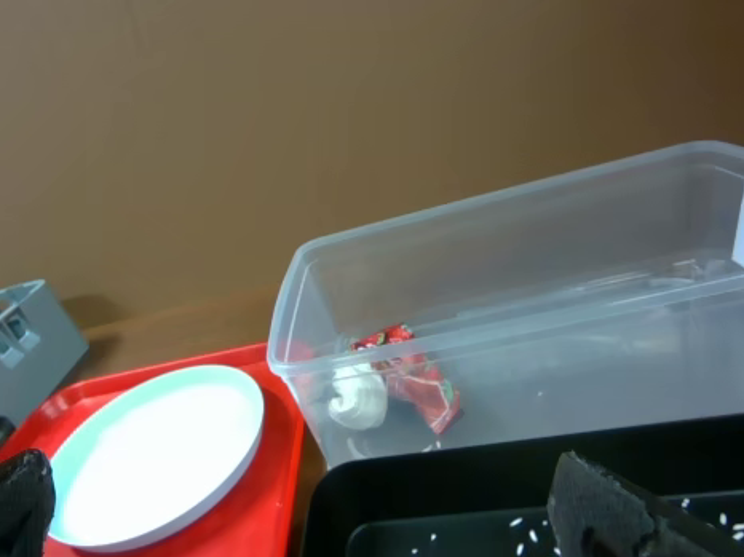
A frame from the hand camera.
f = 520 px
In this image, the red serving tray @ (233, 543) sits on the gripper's left.
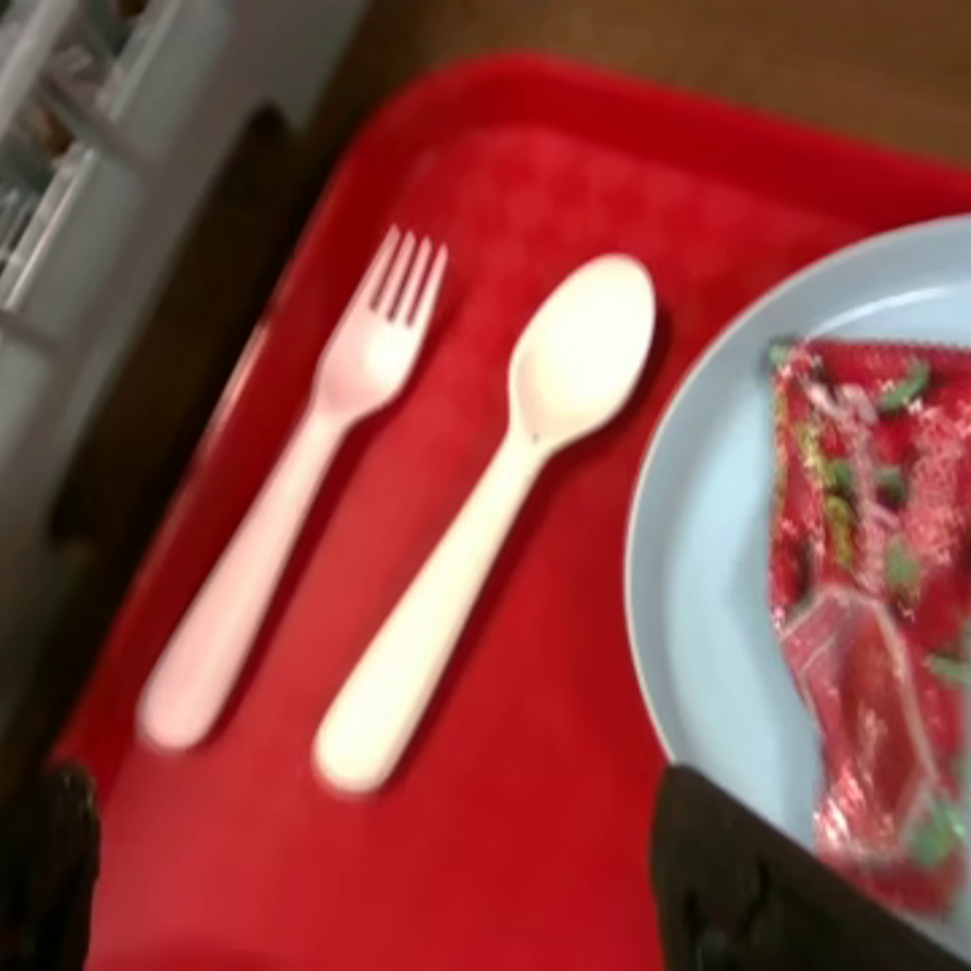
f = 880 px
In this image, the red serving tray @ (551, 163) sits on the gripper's right.
